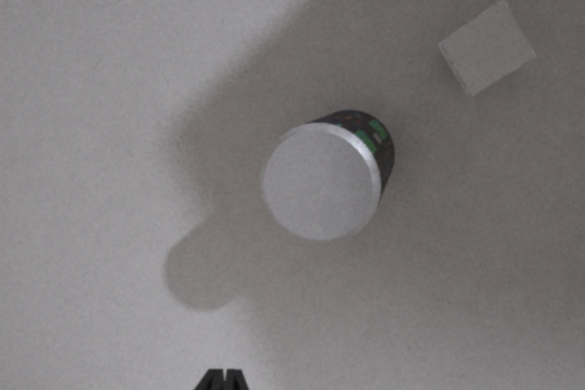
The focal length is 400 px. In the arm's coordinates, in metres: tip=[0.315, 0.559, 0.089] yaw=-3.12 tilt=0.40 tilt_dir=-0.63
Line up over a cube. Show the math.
Cube: at (486, 48)
Going straight down, the gripper lands at: (342, 207)
Offset right in the image ≈ 0.070 m
Offset up in the image ≈ 0.087 m
Image right, in the arm's axes = (cos(yaw), sin(yaw)) = (cos(-3.12), sin(-3.12)) = (-1.000, -0.022)
Image up, in the arm's axes = (-sin(yaw), cos(yaw)) = (0.022, -1.000)
Move = offset right * image right + offset up * image up = 0.070 * (-1.000, -0.022) + 0.087 * (0.022, -1.000) = (-0.068, -0.089) m
Goal = tip + move = (0.315, 0.559) + (-0.068, -0.089) = (0.247, 0.470) m
Distance to move = sqrt((-0.068)^2 + (-0.089)^2) = 0.112 m
Lined up before the move (within 0.02 m)? 0.112 >= 0.02, so no
